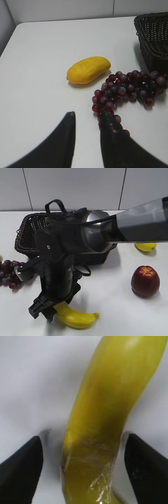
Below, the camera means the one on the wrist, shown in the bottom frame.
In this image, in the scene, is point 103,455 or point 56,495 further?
point 56,495

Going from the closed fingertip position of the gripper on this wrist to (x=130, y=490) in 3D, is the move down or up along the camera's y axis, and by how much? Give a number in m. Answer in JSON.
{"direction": "down", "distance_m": 0.040}

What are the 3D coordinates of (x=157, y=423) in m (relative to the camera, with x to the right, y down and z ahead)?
(0.052, 0.002, 0.123)

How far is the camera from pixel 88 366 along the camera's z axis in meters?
0.116

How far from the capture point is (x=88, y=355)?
114 mm

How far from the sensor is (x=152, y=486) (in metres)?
0.079

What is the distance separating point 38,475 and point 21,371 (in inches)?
2.92

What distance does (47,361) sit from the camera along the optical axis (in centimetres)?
12.0

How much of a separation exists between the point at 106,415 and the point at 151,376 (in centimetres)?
3.8

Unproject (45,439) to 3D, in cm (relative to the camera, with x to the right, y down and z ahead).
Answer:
(-3.2, 1.6, 14.4)

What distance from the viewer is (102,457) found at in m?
0.127

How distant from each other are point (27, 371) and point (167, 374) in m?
0.096

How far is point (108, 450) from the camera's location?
0.126 m

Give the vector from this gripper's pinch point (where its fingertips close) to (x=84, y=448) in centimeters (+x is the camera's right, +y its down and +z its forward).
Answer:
(0.0, 0.0, 0.2)

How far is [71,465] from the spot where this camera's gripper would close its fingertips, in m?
0.017

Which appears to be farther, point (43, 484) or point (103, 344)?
point (43, 484)

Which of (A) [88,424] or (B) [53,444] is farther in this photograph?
(B) [53,444]

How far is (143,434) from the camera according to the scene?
0.128 metres

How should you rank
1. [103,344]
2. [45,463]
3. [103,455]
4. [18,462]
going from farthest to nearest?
[45,463] → [103,455] → [103,344] → [18,462]

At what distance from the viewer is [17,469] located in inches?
3.15

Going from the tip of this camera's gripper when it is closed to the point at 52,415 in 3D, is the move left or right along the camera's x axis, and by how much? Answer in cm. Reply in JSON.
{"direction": "left", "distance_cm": 2.5}

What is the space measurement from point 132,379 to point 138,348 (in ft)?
0.060

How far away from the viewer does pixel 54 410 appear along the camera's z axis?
0.132 m

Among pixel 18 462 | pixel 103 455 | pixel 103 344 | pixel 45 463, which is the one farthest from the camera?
pixel 45 463

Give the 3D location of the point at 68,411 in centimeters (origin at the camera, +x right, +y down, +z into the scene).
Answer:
(-1.2, -0.7, 13.1)

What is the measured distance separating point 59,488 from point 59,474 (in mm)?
15
